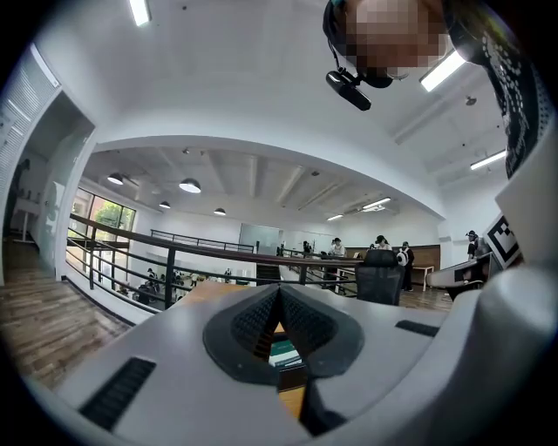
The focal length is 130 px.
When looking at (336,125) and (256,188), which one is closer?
(336,125)

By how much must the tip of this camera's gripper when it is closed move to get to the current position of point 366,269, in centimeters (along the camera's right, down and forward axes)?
(86.4, 43.6, 99.6)

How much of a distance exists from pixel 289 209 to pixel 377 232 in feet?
13.678

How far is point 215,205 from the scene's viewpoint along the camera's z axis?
19.719 ft

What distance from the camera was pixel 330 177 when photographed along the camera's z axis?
406.8 centimetres

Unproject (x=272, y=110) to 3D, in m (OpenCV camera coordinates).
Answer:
(-0.074, -1.470, 1.450)

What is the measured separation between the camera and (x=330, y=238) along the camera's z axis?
20.830ft

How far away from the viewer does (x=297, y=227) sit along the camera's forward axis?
21.235 feet

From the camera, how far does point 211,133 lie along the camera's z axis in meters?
1.213

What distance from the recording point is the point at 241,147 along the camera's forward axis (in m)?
1.383

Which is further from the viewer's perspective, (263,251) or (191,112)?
(263,251)

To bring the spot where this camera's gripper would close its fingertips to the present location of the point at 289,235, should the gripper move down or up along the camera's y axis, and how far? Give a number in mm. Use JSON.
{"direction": "down", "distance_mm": 705}

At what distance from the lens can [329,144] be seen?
4.988 ft

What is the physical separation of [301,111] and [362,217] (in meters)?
5.433

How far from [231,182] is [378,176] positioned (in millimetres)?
5319

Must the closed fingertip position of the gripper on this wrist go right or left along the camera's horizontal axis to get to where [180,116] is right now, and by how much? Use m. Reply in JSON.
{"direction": "left", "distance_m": 1.249}

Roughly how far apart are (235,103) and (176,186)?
5909 millimetres

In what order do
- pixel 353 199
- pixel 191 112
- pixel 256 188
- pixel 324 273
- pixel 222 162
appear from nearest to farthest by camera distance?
pixel 191 112
pixel 324 273
pixel 222 162
pixel 353 199
pixel 256 188

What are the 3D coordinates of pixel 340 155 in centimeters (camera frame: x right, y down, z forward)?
(81.2, -84.3, 151.6)

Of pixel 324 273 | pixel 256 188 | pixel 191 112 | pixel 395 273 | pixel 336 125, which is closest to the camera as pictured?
pixel 395 273

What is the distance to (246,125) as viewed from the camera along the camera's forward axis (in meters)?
1.319

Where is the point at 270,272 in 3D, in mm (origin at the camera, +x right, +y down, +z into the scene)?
(-313, 2243, 5397)

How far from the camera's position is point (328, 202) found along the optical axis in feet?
18.987

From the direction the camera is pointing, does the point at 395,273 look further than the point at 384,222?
No

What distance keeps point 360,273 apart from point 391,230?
4590 mm

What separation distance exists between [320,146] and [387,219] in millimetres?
4818

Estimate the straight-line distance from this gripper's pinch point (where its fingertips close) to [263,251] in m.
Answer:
6.356
